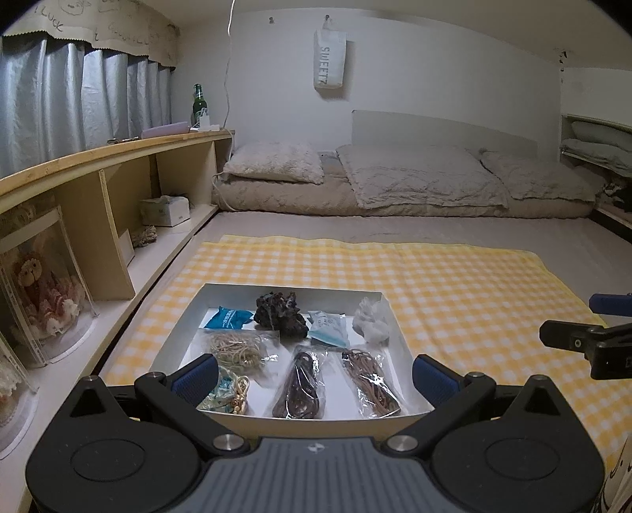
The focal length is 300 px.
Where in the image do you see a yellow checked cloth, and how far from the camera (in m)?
[454,284], 0.607 m

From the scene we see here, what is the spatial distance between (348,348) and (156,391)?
366 mm

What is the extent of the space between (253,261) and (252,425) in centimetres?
47.7

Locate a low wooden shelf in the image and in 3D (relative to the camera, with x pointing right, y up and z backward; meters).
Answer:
(99, 186), at (-0.346, 0.163, -0.357)

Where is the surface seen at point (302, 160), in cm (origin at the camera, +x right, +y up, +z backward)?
(-5.0, 47.8, -103.1)

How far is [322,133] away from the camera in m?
1.25

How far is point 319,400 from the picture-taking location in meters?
0.33

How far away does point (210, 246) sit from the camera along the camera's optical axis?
0.73m

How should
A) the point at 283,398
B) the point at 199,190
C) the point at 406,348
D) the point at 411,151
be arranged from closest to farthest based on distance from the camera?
the point at 283,398 < the point at 406,348 < the point at 199,190 < the point at 411,151

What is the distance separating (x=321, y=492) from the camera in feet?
0.15

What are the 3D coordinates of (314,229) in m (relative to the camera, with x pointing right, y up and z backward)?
(-0.004, 0.182, -0.903)

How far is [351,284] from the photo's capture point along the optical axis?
0.62 meters

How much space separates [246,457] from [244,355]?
319mm

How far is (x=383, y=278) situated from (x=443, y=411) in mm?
586

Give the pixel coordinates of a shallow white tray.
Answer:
(292, 290)

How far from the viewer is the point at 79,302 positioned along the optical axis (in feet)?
1.26

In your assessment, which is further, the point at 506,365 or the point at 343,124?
the point at 343,124

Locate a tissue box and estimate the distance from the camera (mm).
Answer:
[166, 211], 797 mm

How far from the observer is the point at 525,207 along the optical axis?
1.04 metres

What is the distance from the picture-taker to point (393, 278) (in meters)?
0.64

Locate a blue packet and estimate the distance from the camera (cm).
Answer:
[227, 319], 44.6 cm

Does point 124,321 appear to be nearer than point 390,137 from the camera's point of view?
Yes

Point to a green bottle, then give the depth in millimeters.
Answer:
(200, 105), 1072 millimeters
